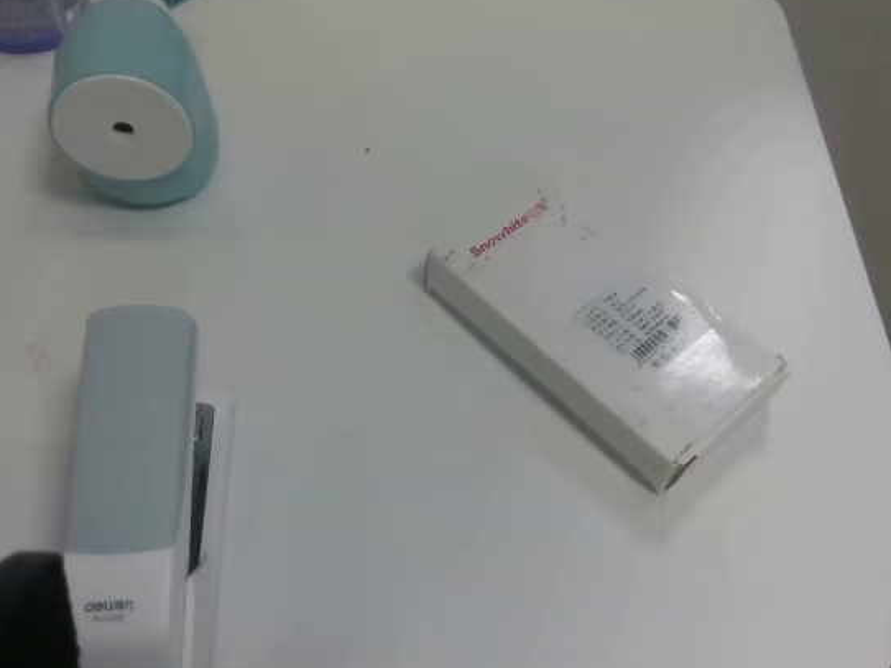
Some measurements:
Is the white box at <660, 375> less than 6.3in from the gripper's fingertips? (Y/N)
N
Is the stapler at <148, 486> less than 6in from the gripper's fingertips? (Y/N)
N
